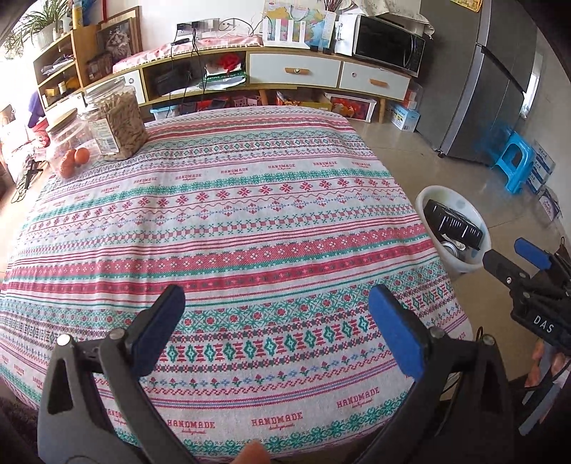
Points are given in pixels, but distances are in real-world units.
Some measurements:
Distance (point [270, 155], point [372, 61]) = 43.5 inches
depth of point [262, 345] = 6.7 inches
further back: point [270, 155] or point [372, 61] = Point [372, 61]
nearer item, point [362, 108] vs point [362, 196] = Point [362, 196]
